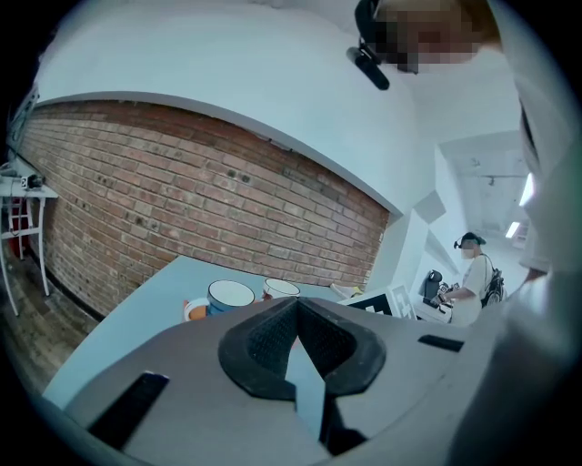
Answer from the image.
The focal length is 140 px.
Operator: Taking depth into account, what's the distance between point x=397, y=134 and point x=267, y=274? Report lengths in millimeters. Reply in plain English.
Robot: That's roughly 1317 mm.
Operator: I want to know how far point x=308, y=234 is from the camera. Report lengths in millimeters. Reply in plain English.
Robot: Approximately 752 mm.
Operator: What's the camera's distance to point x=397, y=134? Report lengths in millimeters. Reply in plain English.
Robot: Roughly 745 mm.
